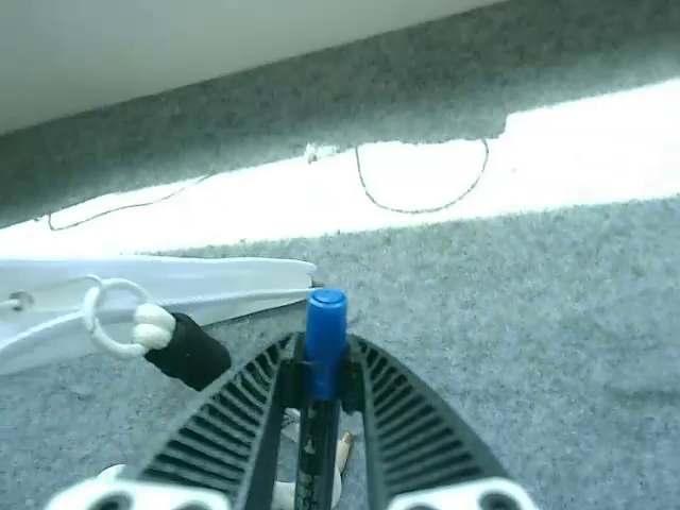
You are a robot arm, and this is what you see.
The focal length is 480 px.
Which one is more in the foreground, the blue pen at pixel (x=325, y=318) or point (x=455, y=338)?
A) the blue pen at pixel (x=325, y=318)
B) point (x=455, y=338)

A) the blue pen at pixel (x=325, y=318)

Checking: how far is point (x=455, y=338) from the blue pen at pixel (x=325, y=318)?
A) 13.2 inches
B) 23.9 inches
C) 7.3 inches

C) 7.3 inches

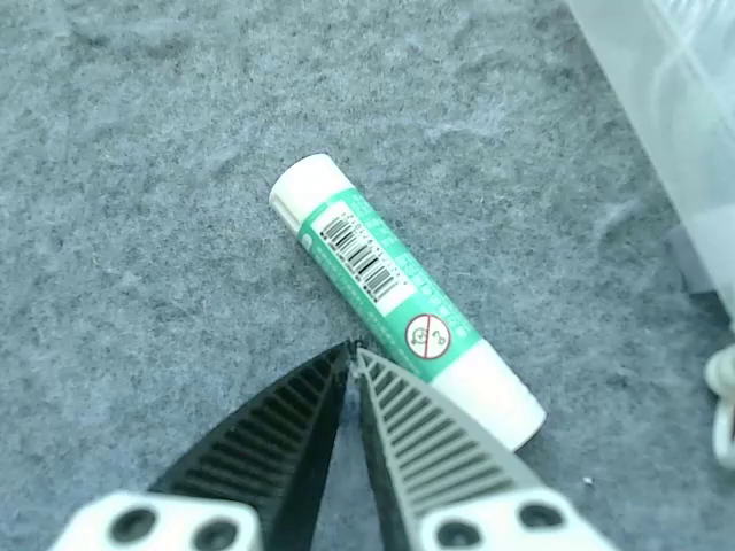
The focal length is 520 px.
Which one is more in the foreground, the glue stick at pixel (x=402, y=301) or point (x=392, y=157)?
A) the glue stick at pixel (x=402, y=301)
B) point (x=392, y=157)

A) the glue stick at pixel (x=402, y=301)

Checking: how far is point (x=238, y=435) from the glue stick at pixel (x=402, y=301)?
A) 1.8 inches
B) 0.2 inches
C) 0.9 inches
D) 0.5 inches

A) 1.8 inches

